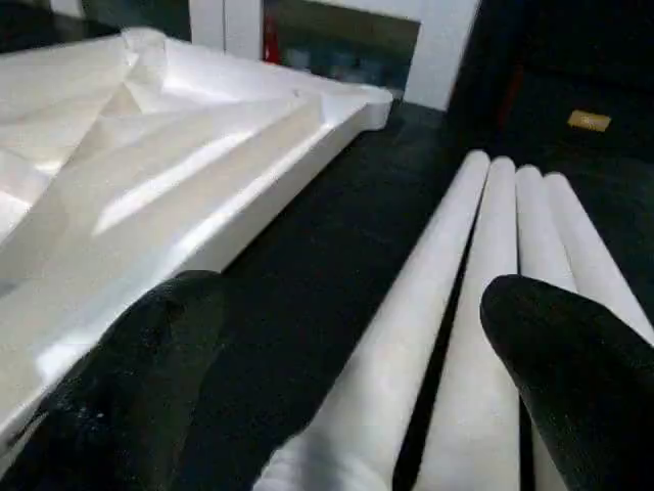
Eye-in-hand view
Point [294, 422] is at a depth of nineteen centimetres.
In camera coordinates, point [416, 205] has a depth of thirty-six centimetres.
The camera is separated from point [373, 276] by twenty-eight centimetres.
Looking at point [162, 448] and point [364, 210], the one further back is point [364, 210].
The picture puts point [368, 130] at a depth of forty-eight centimetres.
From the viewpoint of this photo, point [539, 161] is forty-eight centimetres away.
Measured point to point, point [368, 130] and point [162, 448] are forty-five centimetres apart.
